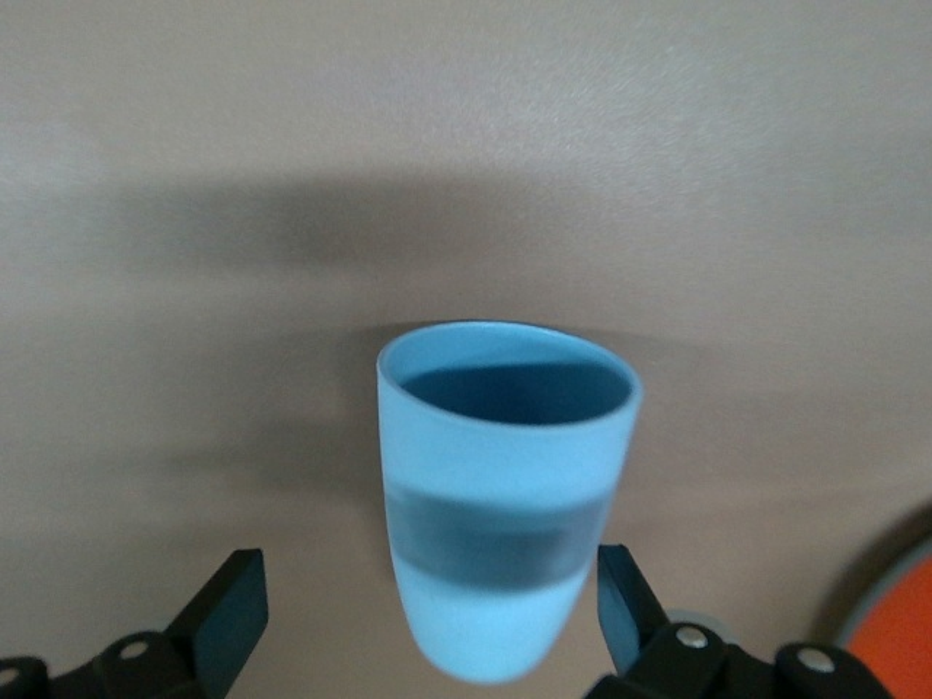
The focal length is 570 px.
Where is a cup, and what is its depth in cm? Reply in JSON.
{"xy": [497, 539], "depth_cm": 15.6}
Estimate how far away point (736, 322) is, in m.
0.201
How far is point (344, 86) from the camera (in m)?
0.181
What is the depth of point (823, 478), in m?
0.217
